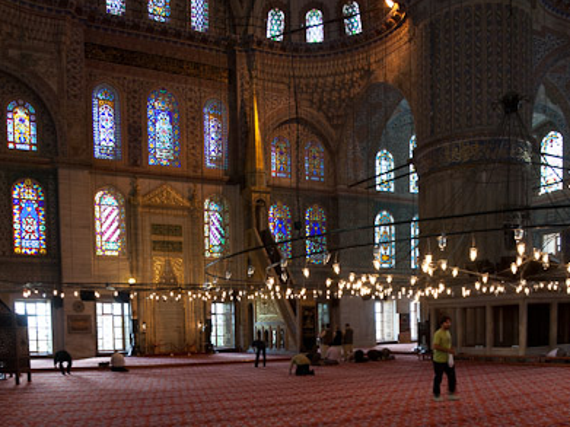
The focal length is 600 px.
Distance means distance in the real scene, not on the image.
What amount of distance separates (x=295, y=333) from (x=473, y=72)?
752cm

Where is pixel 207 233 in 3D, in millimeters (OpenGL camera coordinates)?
(-2253, -649, -17426)

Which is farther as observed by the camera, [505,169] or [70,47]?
[70,47]

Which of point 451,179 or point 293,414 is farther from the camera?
point 451,179

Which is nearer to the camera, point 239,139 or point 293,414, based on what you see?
point 293,414

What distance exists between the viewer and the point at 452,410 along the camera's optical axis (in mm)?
5764

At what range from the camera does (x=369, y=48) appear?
18441 mm

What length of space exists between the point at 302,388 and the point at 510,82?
8762mm

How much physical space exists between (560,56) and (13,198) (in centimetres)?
1514

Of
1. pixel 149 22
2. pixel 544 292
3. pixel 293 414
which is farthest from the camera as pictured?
pixel 149 22

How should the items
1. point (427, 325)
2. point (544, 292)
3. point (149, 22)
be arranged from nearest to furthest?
point (544, 292) < point (427, 325) < point (149, 22)

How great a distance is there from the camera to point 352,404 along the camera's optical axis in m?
6.36

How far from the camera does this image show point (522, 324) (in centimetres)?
1187

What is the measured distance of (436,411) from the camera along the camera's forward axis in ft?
18.7

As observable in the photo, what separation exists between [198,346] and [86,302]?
327cm

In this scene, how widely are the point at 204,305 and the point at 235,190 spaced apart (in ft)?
11.5

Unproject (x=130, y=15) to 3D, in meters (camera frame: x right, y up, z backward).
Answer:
(-4.34, 5.47, -17.25)

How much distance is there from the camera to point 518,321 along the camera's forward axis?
12.6 meters

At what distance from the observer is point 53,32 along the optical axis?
15794mm

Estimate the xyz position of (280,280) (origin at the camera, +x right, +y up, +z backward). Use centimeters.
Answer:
(-12, -173, -1500)

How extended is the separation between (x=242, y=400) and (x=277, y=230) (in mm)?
11523

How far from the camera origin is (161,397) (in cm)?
730

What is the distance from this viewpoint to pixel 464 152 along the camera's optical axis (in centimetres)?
1334
